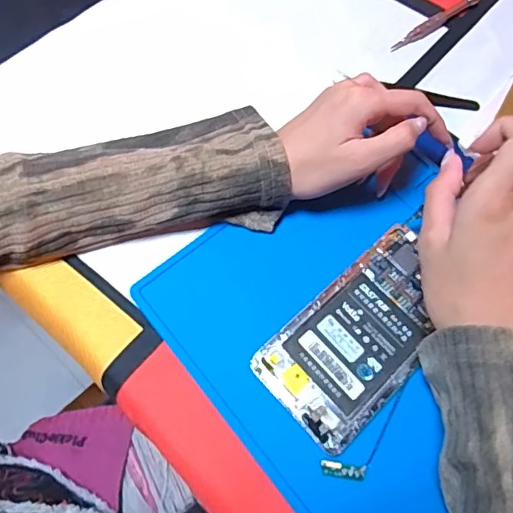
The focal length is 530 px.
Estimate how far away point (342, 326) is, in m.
0.33
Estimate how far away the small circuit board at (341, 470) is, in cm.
29.0
